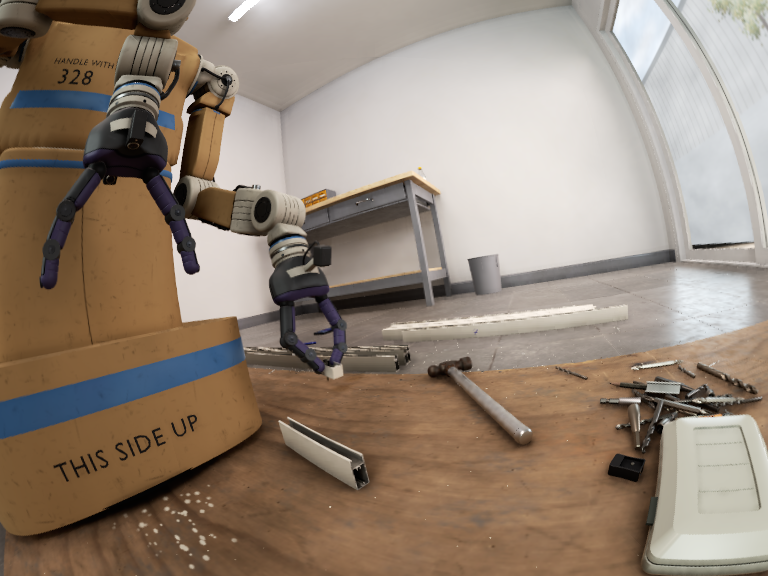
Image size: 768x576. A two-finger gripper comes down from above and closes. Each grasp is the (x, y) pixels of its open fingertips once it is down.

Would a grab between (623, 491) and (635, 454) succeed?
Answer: Yes

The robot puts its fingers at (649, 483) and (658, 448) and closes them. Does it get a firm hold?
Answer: No

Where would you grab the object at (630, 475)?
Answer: [[615, 494], [632, 450]]

